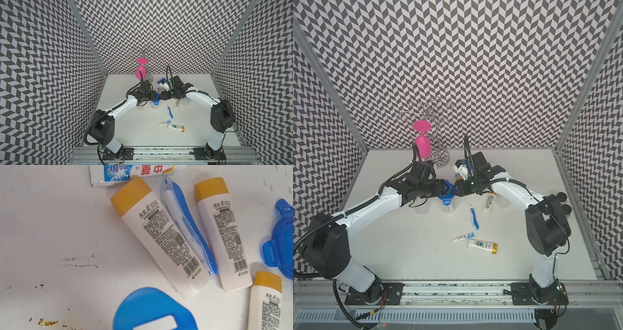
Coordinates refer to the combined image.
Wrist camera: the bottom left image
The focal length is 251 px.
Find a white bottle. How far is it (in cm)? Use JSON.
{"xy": [263, 324], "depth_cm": 28.6}
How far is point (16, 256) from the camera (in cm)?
20.6
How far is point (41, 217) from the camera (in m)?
0.22
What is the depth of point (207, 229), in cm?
28.3
